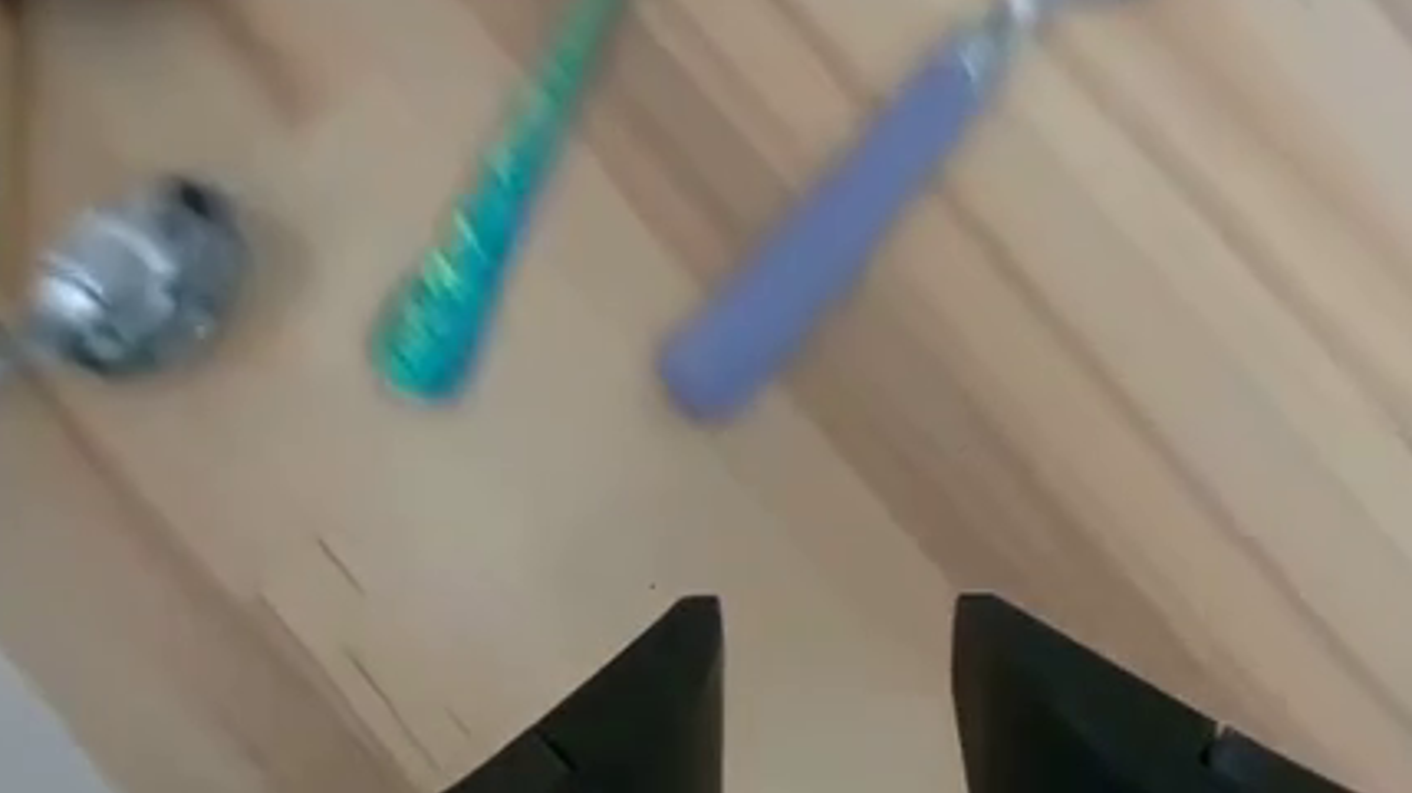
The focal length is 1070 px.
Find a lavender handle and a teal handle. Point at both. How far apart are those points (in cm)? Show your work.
Lavender handle: pixel (735, 343), depth: about 20.9 cm
Teal handle: pixel (442, 310), depth: about 21.2 cm
Gap across the image: about 5.9 cm
Depth gap = 21.2 - 20.9 = 0.3 cm
Straight-line distance = sqrt(gap across the image^2 + depth gap^2) = sqrt(5.9^2 + 0.3^2) = 5.9 cm
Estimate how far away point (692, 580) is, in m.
0.213
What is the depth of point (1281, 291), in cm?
21.7
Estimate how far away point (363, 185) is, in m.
0.216
